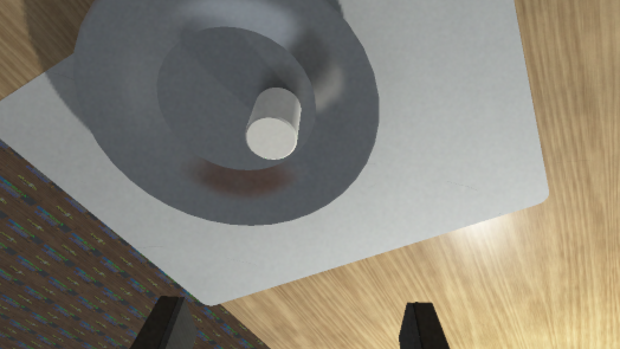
1. In this picture, how far from the camera is the plate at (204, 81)?
A. 9.4 inches B. 19.3 inches
A.
2. How far do I need to slide sideways to line up with the cylinder?
A. 0.9 inches to the right B. 0.9 inches to the left
B.
3. Do we move right or left to line up with the plate?
A. right B. left
B.
4. Does the ray from the fingers go within 2 inches of the surface at (271, 86)?
A. Yes B. No
A.
